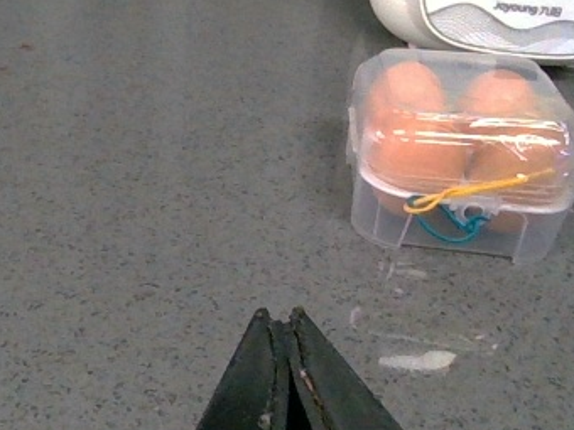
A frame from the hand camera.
* **d(the box at [470, 152], the point at [51, 358]) (cm):** 19.6
* **Euclidean distance the point at [556, 117] to the point at [235, 83] (cm):** 22.8
* **closer to viewer the box at [470, 152] vs the point at [235, 83]:** box at [470, 152]
* **the point at [230, 336] z distance from camera (cm):** 26.7
* **the point at [51, 358] range from camera (cm):** 24.6
